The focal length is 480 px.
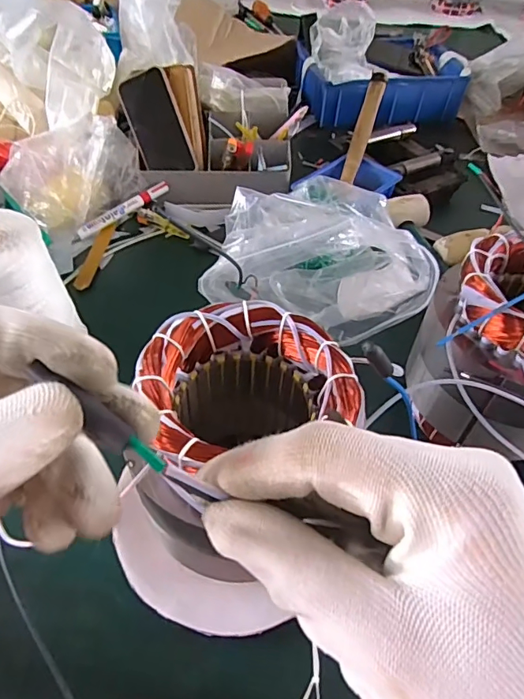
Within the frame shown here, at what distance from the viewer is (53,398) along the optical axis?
13.2 centimetres

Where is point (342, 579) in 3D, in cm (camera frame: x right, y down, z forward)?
(2.2, 6.3, 13.2)

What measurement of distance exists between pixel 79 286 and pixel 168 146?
0.405 m

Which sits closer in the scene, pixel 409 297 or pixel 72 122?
pixel 409 297

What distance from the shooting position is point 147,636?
0.358m

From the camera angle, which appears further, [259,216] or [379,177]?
[379,177]

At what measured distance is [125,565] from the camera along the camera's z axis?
15.10 inches

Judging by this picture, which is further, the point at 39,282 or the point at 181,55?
the point at 181,55

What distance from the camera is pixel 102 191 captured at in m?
0.700

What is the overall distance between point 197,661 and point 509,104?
1177 millimetres

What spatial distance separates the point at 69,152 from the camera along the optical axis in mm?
641

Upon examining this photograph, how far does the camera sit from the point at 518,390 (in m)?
0.357

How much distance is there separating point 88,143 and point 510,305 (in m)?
0.574

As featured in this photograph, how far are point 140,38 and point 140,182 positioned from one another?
7.71 inches

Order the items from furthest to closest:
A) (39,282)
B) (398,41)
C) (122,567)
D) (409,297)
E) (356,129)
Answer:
(398,41), (356,129), (409,297), (39,282), (122,567)

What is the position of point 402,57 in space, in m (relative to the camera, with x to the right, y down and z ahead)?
(0.286, -0.595, 0.983)

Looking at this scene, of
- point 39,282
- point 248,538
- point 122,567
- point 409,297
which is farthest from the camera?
point 409,297

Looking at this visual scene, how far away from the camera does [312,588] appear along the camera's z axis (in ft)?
0.433

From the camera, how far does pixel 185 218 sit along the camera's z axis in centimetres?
70.2

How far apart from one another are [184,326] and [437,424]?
0.873 ft

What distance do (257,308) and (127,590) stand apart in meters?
0.245

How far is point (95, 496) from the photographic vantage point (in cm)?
15.4

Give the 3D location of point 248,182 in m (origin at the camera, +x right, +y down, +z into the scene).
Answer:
(-0.020, -0.244, 0.703)
